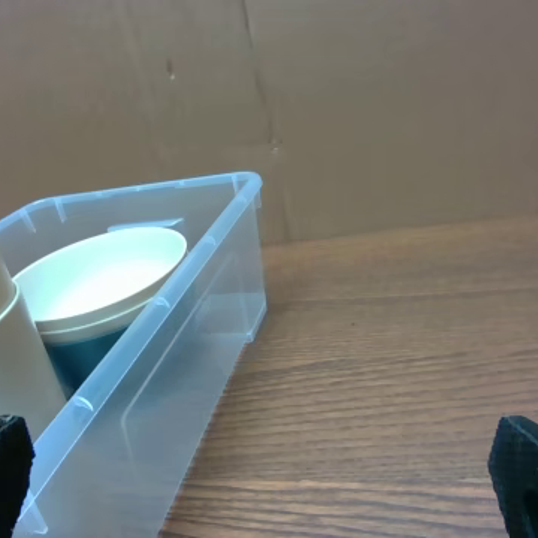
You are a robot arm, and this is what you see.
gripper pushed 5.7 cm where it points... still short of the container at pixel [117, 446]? Yes.
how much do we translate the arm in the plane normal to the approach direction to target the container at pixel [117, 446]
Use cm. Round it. 6 cm left / 10 cm down.
